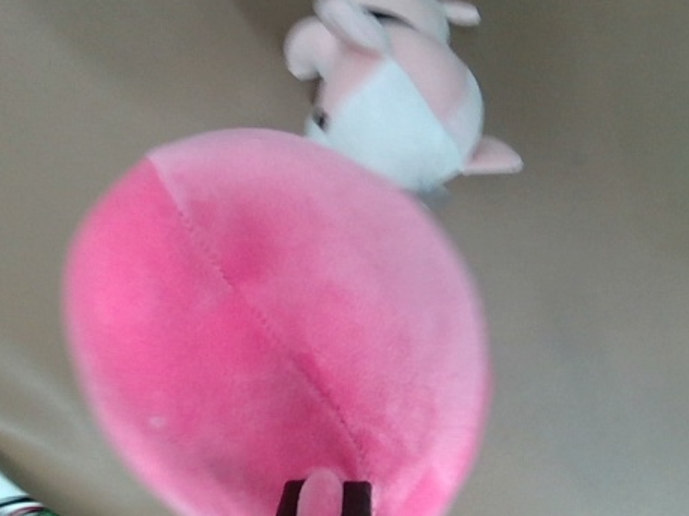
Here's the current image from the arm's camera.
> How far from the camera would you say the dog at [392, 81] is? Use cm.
Approximately 33.8 cm.
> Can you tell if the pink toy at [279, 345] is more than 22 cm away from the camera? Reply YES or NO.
NO
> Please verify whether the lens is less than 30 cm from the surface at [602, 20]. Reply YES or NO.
NO
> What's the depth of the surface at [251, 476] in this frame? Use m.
I'd estimate 0.156 m.
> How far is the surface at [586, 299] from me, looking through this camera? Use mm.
Somewhere near 691 mm.
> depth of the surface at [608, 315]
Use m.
Depth: 0.718 m.
